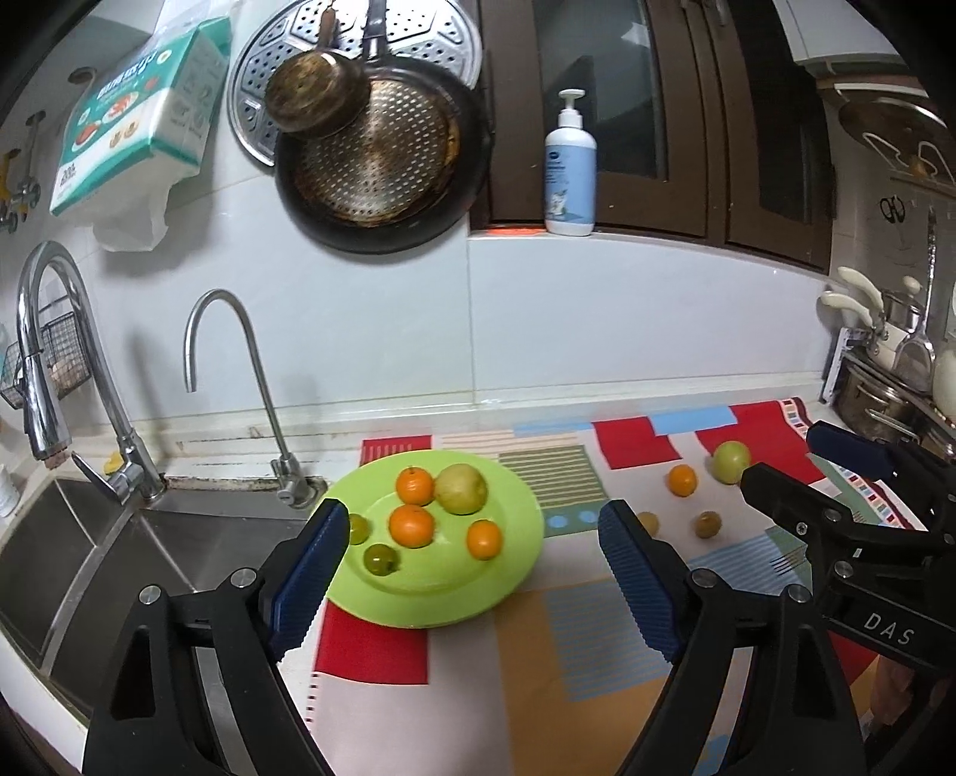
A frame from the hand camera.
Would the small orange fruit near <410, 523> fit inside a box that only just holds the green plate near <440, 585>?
yes

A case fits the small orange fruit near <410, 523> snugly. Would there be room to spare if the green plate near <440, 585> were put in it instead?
no

